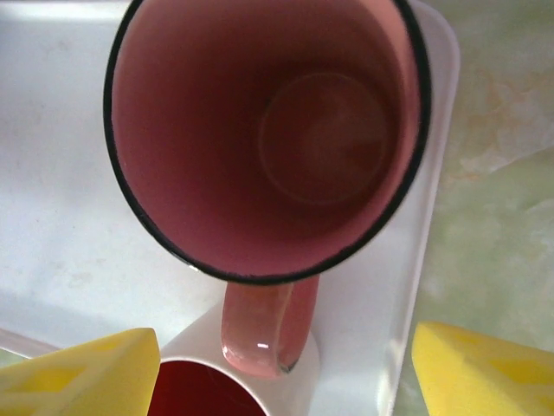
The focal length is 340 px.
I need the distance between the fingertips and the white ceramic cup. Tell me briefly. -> Around 0.143 meters, I'd say.
